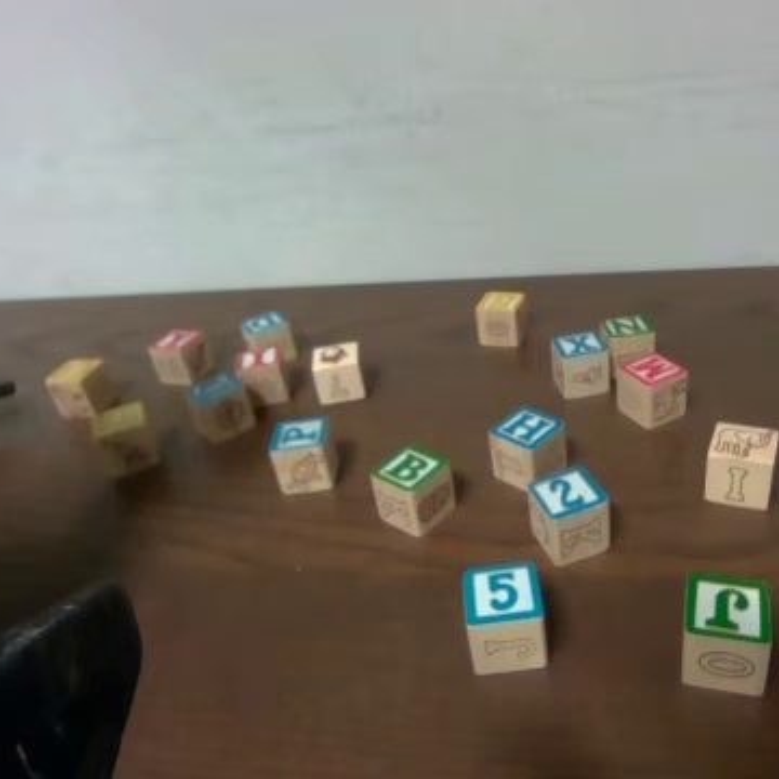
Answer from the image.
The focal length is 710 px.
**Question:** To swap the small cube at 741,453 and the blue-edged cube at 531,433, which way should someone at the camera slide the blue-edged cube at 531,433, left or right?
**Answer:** Right

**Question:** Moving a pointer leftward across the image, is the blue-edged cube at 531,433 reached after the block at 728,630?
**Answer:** Yes

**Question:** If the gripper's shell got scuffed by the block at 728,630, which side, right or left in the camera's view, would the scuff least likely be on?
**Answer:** Left

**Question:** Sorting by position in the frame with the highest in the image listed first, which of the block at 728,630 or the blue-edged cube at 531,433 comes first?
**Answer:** The blue-edged cube

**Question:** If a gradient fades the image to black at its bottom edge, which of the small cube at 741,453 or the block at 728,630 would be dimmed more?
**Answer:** The block

